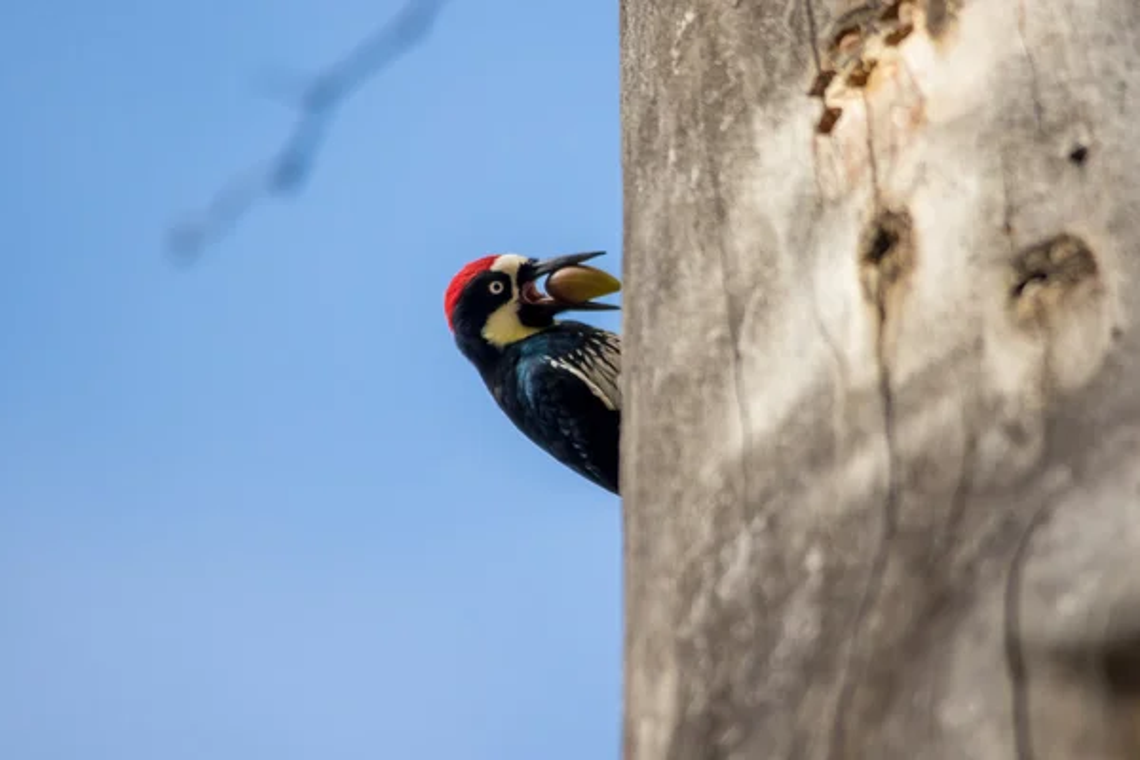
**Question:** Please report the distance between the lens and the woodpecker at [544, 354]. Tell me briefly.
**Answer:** Measured from the camera, the woodpecker at [544, 354] is 93.0 cm away.

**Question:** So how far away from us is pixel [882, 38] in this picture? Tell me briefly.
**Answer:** The camera is separated from pixel [882, 38] by 54.6 cm.

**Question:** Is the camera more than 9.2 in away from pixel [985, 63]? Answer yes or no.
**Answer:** yes

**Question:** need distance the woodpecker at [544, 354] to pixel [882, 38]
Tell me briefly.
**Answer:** The 3D distance between the woodpecker at [544, 354] and pixel [882, 38] comes to 39.6 cm.

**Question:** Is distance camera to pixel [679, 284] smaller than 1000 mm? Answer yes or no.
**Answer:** yes

